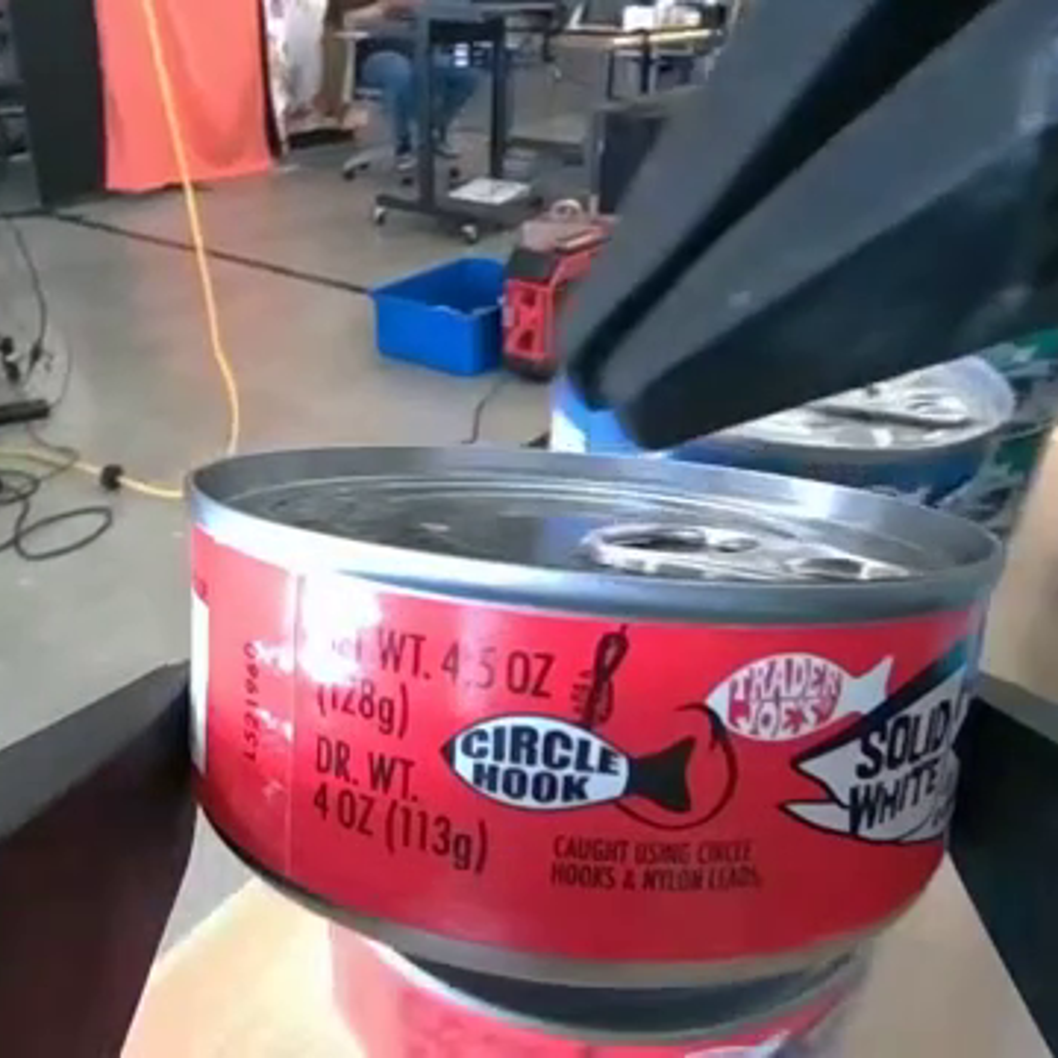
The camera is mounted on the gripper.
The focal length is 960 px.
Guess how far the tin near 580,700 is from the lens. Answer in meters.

0.07 meters

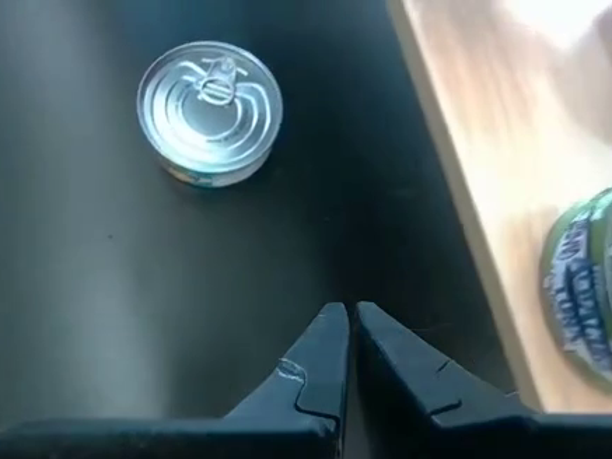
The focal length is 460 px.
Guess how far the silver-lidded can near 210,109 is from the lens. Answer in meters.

0.28 meters

